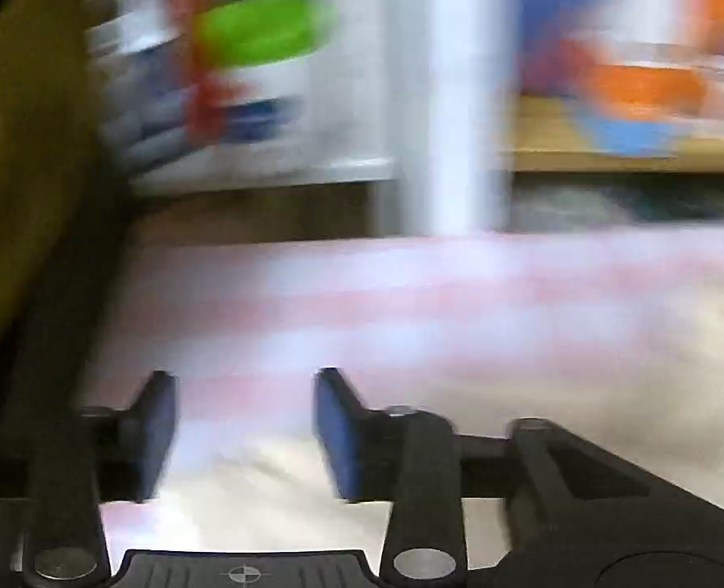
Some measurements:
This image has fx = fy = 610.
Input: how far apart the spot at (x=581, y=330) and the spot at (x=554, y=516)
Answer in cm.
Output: 22
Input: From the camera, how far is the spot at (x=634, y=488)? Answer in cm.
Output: 8
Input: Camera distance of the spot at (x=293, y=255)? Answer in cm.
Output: 32
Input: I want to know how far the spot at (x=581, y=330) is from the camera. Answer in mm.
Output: 276
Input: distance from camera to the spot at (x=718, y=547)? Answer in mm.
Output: 63
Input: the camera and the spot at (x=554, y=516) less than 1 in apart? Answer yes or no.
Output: No.
